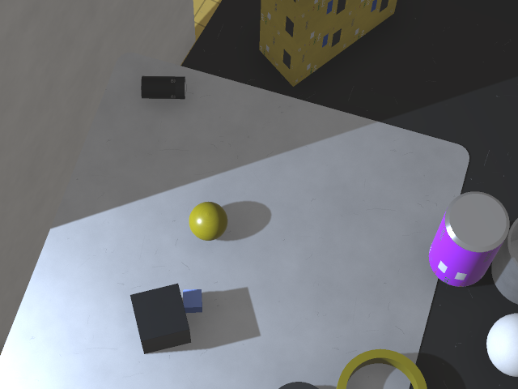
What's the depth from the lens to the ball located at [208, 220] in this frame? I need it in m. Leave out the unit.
1.34
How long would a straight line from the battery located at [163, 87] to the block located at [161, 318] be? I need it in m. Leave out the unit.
0.28
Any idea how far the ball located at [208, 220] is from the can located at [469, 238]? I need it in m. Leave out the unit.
0.28
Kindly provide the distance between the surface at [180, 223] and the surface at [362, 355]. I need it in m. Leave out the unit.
0.25
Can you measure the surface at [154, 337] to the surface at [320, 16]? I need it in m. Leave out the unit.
0.39
